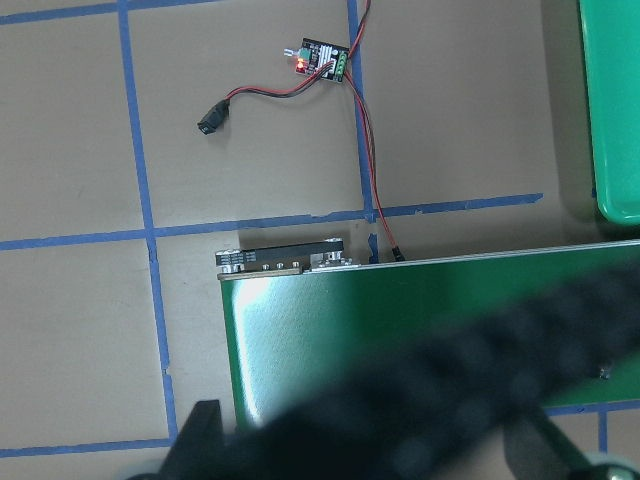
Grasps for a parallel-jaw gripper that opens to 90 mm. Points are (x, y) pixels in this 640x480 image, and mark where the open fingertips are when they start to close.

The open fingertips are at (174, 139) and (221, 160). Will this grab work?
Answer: No

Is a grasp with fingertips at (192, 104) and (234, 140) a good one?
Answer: Yes

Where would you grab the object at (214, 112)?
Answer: [[203, 105], [231, 129]]

